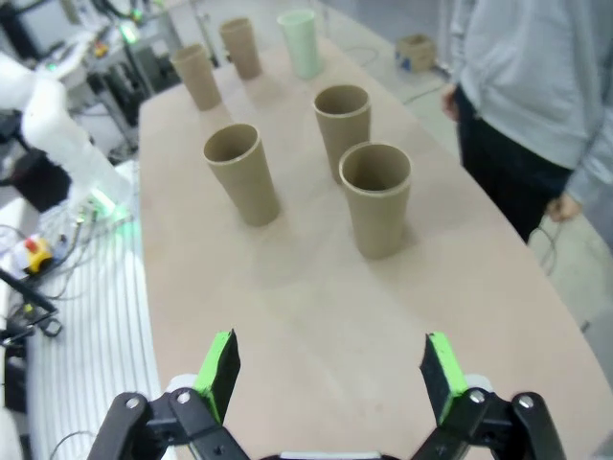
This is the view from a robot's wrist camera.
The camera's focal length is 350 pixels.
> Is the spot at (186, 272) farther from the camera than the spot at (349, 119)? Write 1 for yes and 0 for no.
1
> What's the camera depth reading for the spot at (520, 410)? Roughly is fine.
8 centimeters.
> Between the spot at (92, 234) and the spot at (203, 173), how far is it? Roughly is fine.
45 centimeters.
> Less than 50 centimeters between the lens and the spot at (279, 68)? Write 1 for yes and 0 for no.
0
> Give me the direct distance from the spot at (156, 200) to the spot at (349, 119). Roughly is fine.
44 centimeters.
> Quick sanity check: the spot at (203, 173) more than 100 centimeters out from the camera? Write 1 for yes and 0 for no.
0
